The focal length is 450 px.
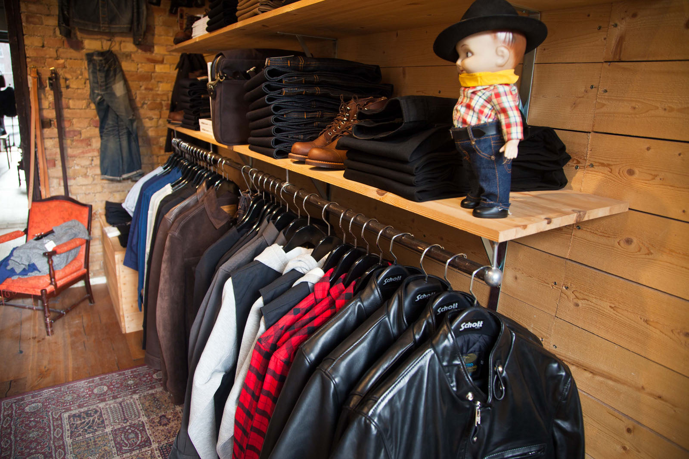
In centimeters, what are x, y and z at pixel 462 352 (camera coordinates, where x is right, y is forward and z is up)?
(24, 91, -25)

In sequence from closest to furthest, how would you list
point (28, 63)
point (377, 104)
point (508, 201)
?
point (508, 201)
point (377, 104)
point (28, 63)

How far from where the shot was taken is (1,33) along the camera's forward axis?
3727mm

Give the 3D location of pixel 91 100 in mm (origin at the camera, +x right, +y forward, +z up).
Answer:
(-1990, 3555, 1019)

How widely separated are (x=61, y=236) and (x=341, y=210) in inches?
113

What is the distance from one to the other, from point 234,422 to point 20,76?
11.3 ft

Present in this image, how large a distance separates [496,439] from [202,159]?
6.44 feet

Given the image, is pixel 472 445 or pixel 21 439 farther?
pixel 21 439

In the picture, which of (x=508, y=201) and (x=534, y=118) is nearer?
(x=508, y=201)

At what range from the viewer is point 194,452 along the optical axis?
1.41m

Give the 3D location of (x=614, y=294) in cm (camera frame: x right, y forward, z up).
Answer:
(58, 97, -14)

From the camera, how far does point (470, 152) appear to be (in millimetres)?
789

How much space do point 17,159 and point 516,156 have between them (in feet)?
15.3

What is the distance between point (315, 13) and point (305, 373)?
0.96 m

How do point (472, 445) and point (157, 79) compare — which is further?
point (157, 79)

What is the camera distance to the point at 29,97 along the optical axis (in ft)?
11.0

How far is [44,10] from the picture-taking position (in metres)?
3.31

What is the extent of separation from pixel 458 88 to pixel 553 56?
0.28 m

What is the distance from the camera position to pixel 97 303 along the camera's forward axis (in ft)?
11.5

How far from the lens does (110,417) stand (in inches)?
87.2

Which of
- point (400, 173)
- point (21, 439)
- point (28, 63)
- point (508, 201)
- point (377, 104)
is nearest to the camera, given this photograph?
point (508, 201)

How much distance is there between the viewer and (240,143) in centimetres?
181

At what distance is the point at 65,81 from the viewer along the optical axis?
3486mm
